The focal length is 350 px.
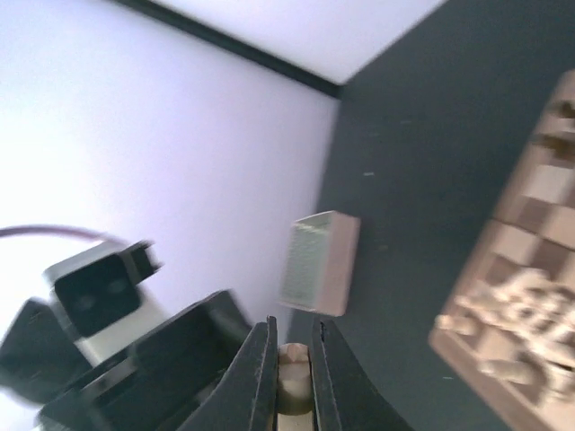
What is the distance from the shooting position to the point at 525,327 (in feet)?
0.882

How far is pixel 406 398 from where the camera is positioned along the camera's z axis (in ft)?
1.326

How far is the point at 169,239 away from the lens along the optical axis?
75.2 cm

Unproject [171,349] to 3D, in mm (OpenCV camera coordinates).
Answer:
(-67, 79, 208)

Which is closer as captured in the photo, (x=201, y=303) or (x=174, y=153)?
(x=201, y=303)

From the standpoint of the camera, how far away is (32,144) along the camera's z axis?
0.676 meters

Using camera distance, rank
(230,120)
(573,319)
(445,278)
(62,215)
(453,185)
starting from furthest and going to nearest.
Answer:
(230,120), (62,215), (453,185), (445,278), (573,319)

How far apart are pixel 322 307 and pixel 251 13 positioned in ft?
1.985

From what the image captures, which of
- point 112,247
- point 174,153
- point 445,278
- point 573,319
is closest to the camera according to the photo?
point 112,247

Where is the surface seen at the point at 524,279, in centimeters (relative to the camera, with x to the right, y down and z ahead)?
(19.1, 5.0, 27.6)

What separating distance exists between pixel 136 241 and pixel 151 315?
1.811 ft

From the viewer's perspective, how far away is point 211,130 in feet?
2.630

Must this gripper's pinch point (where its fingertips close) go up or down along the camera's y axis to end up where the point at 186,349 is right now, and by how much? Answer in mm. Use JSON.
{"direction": "down", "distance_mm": 48}

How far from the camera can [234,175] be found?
812mm

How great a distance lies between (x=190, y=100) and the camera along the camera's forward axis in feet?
2.592

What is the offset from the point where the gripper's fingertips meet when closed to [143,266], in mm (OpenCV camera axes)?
(-90, -2, 123)

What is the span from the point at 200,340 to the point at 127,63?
2.379 feet

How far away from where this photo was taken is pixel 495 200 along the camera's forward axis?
367 mm

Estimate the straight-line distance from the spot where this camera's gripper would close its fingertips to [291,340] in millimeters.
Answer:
671

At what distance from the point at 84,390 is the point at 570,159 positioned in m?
0.378

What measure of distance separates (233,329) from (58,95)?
2.358 feet

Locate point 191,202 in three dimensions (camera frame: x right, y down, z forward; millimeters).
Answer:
(-202, -31, 774)

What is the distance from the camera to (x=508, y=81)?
0.393 m

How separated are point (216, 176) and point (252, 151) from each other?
10.8 centimetres

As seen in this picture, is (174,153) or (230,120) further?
(230,120)

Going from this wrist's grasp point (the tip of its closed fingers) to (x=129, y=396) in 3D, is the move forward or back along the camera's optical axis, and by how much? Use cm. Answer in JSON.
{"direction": "forward", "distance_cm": 9.2}
